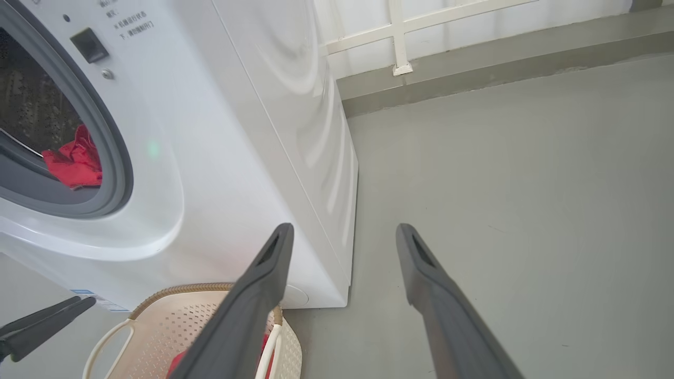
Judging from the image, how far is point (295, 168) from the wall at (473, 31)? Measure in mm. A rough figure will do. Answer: 1084
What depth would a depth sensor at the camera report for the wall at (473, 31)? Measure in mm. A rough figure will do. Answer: 957
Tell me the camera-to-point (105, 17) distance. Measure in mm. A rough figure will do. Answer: 154
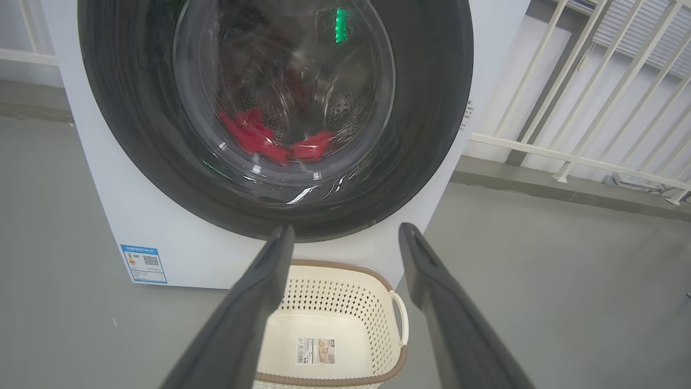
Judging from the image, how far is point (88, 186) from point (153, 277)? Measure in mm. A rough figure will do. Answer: 379
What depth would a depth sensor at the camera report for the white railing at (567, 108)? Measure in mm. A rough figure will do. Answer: 1313
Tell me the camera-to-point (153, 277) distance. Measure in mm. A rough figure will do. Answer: 514
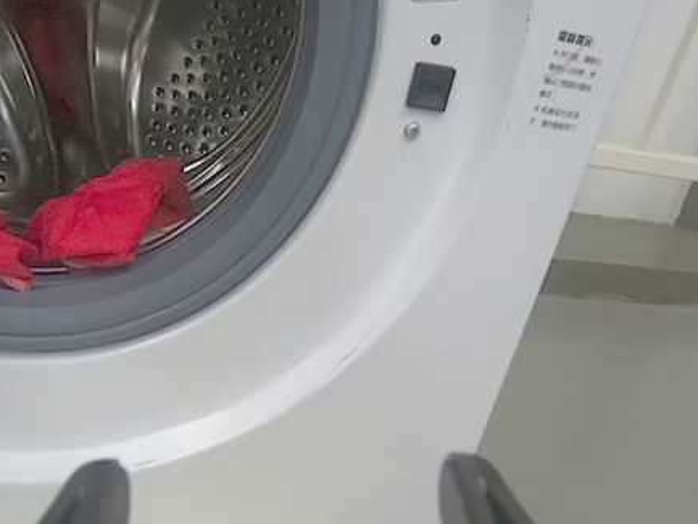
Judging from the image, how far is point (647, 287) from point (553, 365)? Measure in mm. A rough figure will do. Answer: 399
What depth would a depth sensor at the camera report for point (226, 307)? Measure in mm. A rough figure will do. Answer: 419
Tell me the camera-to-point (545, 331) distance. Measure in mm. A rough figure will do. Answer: 1295
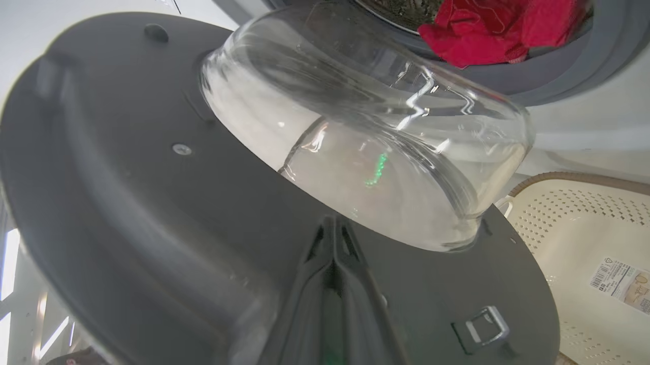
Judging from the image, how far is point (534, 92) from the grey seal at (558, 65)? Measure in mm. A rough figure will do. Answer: 32
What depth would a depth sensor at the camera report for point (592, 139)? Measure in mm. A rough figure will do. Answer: 283
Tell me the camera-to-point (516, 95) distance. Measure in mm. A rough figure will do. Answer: 277
